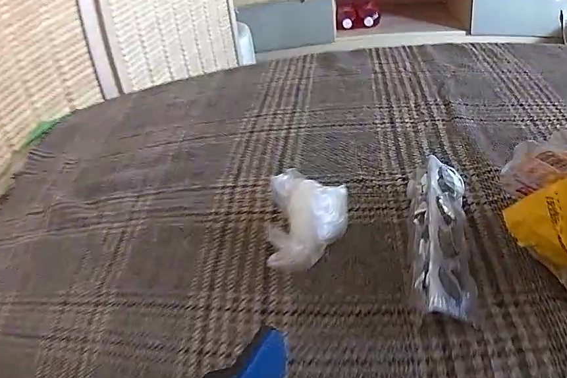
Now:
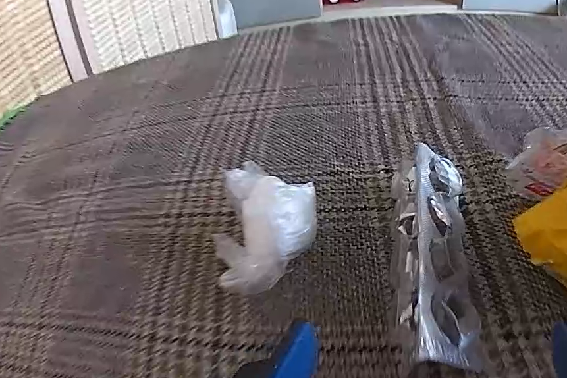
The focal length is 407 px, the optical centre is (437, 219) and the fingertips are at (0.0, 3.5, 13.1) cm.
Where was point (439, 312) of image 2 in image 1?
[445, 279]
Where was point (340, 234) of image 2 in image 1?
[366, 227]
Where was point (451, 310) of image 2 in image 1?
[454, 278]
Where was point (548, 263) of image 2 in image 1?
[530, 245]
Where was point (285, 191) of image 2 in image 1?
[323, 190]
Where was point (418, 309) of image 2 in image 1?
[429, 276]
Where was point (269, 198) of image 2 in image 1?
[310, 195]
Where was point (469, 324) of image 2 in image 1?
[469, 290]
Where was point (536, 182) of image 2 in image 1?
[524, 185]
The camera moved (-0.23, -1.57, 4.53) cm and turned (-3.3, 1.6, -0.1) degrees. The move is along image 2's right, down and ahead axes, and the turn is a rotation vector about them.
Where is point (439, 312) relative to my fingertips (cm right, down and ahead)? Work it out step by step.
Match in image 1: (445, 279)
Lens distortion: small
With the camera's turn undone = (445, 279) rotated by (3.3, -1.6, 0.1) degrees = (434, 255)
Parallax in y = 255 - 312 = -57 px
Pixels from centre = 255 - 219 = 36 px
Depth = (focal length * move down - pixels from centre * move ahead) / parallax = (407 * (-1.57) - 36 * 4.53) / (-57) = (-638.99 - 163.08) / (-57) = -802.07 / (-57) = 14.1 cm
Right of the camera = (x - centre x) * depth / focal length = (439 - 437) * 14.1 / 407 = 0.1 cm
Down from the camera = (y - centre y) * depth / focal length = (312 - 219) * 14.1 / 407 = 3.2 cm
Offset = (right, down, depth) - fingertips = (0.1, 3.2, 14.1) - (0.0, 3.5, 13.1) = (0.1, -0.3, 1.0) cm
Would closing now pinch that exact spot? maybe
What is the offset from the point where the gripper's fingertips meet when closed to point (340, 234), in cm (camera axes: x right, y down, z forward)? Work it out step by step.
Match in image 1: (366, 227)
Lens distortion: small
With the camera's turn undone = (366, 227) rotated by (3.3, -1.6, 0.1) degrees = (354, 203)
Parallax in y = 203 - 234 = -31 px
Pixels from centre = 203 - 219 = -16 px
Depth = (focal length * move down - pixels from centre * move ahead) / parallax = (407 * (-1.57) - (-16) * 4.53) / (-31) = (-638.99 - (-72.48)) / (-31) = -566.51 / (-31) = 18.3 cm
Right of the camera = (x - centre x) * depth / focal length = (340 - 437) * 18.3 / 407 = -4.4 cm
Down from the camera = (y - centre y) * depth / focal length = (234 - 219) * 18.3 / 407 = 0.7 cm
Offset = (right, down, depth) - fingertips = (-4.4, 0.7, 18.3) - (0.0, 3.5, 13.1) = (-4.4, -2.8, 5.2) cm
Would closing now pinch that exact spot? no
